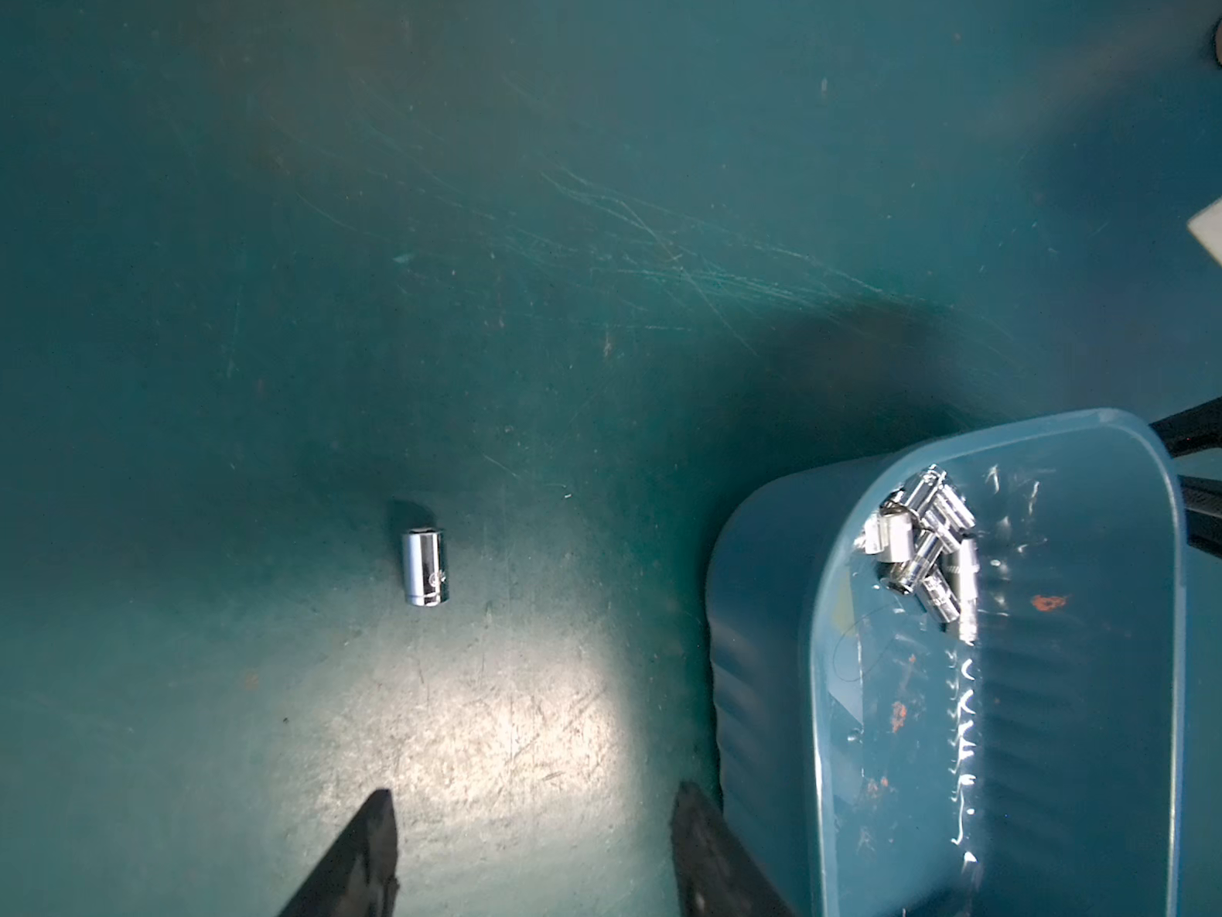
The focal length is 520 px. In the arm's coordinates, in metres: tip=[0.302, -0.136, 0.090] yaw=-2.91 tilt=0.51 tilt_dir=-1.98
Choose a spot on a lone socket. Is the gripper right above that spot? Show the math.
Lone socket: at (424, 566)
Where the gripper would land: (462, 630)
Error right in the image ≈ -0.012 m
Error up in the image ≈ 0.022 m
Image right, in the arm's axes = (cos(yaw), sin(yaw)) = (cos(-2.91), sin(-2.91)) = (-0.973, -0.230)
Image up, in the arm's axes = (-sin(yaw), cos(yaw)) = (0.230, -0.973)
Move = error right · image right + error up · image up = -0.012 · (-0.973, -0.230) + 0.022 · (0.230, -0.973) = (0.017, -0.019) m
Target = tip + move = (0.302, -0.136) + (0.017, -0.019) = (0.319, -0.155) m
Distance to move = √(0.017² + (-0.019)²) = 0.025 m
Lined up (within 0.02 m)? 0.025 ≥ 0.02, so no
